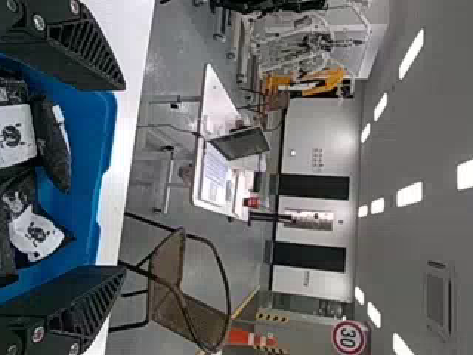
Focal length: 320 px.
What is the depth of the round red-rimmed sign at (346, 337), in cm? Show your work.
Actual size ≈ 43.6 cm
Endpoints: (333, 337), (365, 337)
Size in the image = 365 - 333 = 32 px
Depth = focal length * actual size / size in the image = 320 * 43.6 / 32 = 436.0 cm
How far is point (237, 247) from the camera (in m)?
5.594
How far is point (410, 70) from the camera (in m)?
5.589
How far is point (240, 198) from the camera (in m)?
2.006
